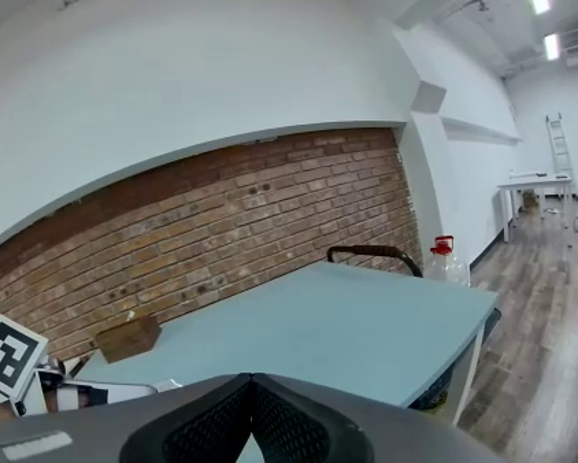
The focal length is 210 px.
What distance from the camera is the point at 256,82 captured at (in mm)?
881

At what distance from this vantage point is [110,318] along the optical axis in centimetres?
64.4

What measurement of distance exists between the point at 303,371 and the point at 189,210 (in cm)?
78.2

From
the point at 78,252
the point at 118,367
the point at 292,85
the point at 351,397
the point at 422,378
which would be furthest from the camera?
the point at 292,85

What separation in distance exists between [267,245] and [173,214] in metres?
0.456

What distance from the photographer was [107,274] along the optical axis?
66.6 cm

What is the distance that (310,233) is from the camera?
1083 mm

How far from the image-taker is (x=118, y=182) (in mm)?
721

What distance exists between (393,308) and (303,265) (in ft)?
2.033

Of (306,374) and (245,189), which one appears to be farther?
(245,189)

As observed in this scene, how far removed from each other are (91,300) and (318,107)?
1.406 m

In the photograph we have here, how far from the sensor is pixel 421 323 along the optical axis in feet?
1.236

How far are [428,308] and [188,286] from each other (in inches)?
34.00

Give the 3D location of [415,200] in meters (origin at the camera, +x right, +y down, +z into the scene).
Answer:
(0.909, -0.244, 1.441)

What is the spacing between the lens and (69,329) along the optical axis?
54.5cm

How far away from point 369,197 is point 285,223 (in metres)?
0.588

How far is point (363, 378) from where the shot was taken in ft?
0.924

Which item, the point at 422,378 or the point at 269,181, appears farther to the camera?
the point at 269,181

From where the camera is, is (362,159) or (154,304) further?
(362,159)

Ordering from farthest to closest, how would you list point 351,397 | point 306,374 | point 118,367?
point 118,367 → point 306,374 → point 351,397

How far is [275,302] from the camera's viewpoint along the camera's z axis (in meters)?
0.699

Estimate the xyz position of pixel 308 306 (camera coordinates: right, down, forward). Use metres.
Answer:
(0.065, 0.223, 0.600)

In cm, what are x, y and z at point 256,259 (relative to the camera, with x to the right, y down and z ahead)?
(-15.0, 13.0, 95.5)
